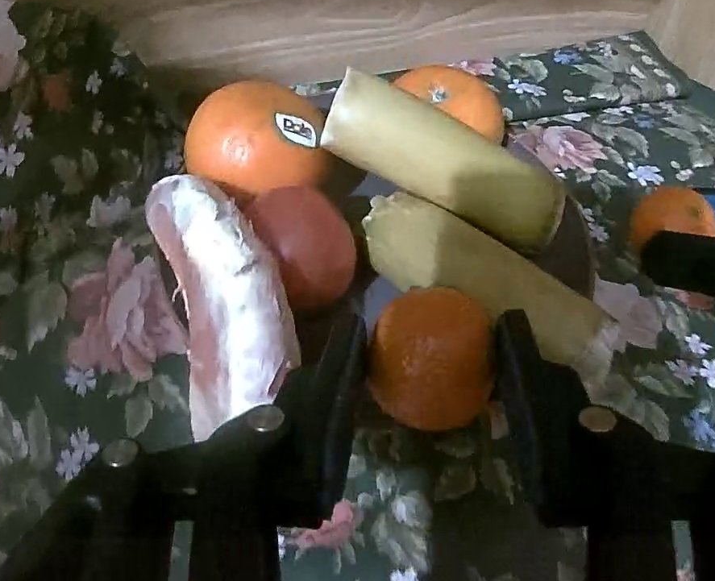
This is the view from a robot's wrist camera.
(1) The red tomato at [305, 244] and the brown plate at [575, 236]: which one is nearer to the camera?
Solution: It's the red tomato.
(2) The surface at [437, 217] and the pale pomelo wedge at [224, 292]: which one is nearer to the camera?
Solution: It's the pale pomelo wedge at [224, 292].
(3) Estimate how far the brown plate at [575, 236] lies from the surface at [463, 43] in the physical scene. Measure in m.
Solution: I get 0.199m.
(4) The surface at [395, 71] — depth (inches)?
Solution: Roughly 12.9in from the viewpoint.
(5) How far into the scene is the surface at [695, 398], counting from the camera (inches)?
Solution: 6.9in from the camera.
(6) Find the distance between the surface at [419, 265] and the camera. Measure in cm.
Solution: Approximately 17.5cm.
